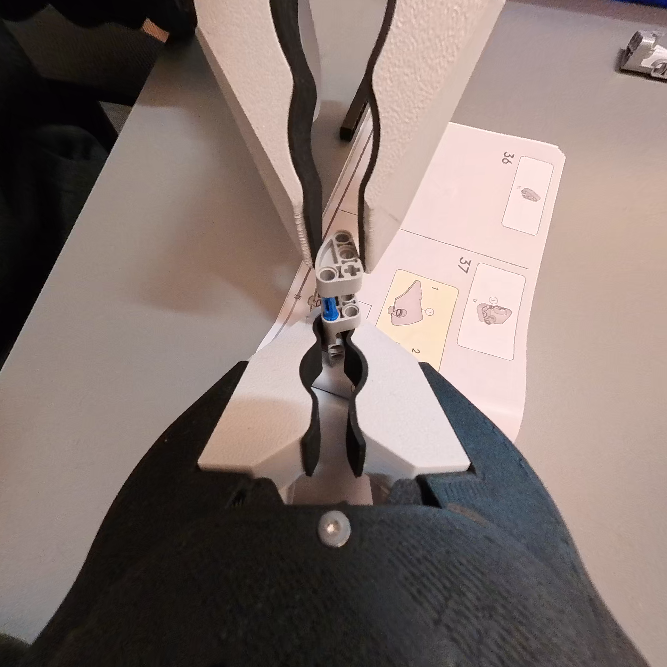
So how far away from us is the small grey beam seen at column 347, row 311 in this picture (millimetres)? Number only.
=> 107
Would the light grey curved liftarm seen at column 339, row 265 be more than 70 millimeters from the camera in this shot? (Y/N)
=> Y.
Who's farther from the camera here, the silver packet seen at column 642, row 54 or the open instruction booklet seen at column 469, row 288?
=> silver packet
